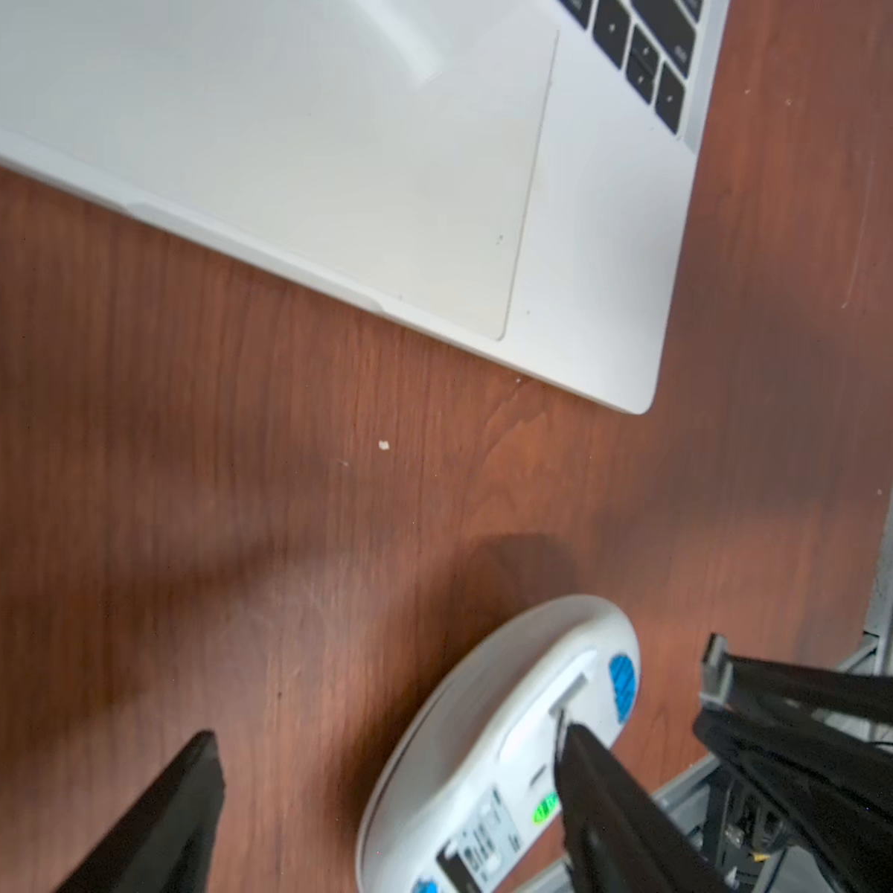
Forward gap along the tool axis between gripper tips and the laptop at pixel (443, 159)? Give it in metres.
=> 0.080 metres in the pointing direction.
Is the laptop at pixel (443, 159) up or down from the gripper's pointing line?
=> For pointing at the laptop at pixel (443, 159), the required vertical shift in the gripper's own frame is up.
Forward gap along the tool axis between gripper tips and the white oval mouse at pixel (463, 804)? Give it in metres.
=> 0.015 metres in the pointing direction.
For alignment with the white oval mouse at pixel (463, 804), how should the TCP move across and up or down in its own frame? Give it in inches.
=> The gripper should go 0.7 inches right and 1.7 inches down.
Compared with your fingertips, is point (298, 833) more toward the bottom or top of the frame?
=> Point (298, 833) is closer to the bottom edge than the fingertips.
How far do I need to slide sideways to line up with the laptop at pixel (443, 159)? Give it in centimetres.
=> Looks like 1.2 centimetres right.
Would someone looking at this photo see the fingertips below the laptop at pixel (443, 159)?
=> Yes.
